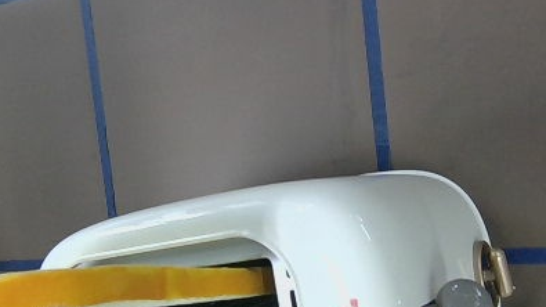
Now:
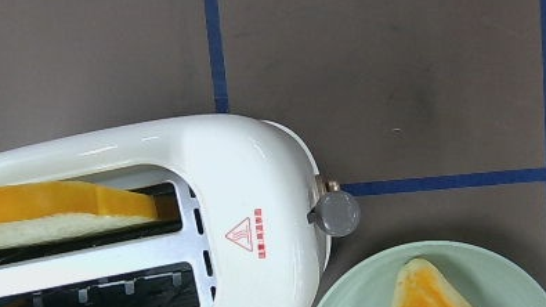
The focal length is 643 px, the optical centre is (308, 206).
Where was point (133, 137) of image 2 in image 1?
[230, 208]
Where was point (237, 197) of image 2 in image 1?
[331, 282]
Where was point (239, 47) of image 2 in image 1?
[403, 88]
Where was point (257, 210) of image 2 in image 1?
[354, 301]
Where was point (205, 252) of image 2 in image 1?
out of view
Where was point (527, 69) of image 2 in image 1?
out of view
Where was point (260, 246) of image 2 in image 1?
out of view
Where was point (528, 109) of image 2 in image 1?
out of view
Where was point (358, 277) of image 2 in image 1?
out of view
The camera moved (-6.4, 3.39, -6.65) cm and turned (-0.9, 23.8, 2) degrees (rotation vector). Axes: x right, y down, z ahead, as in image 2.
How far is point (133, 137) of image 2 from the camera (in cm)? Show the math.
Same point in image 1: (230, 208)
Lens distortion: small
Without the rotation = (230, 208) rotated by (0.9, -23.8, -2) degrees = (-74, 206)
Shift in x = -74 - 133 = -207 px
Pixels from centre = -74 - 308 = -382 px
Depth = (focal length * move right - pixels from centre * move ahead) / shift = (643 * (-6.4) - (-382) * (-6.65)) / (-207) = (-4115.2 - 2540.3) / (-207) = -6655.5 / (-207) = 32.2 cm
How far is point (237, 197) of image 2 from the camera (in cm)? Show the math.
Same point in image 1: (331, 282)
Lens distortion: small
Without the rotation = (331, 282) rotated by (0.9, -23.8, -2) degrees = (55, 281)
Shift in x = 55 - 237 = -182 px
Pixels from centre = 55 - 308 = -253 px
Depth = (focal length * move right - pixels from centre * move ahead) / shift = (643 * (-6.4) - (-253) * (-6.65)) / (-182) = (-4115.2 - 1682.45) / (-182) = -5797.65 / (-182) = 31.9 cm
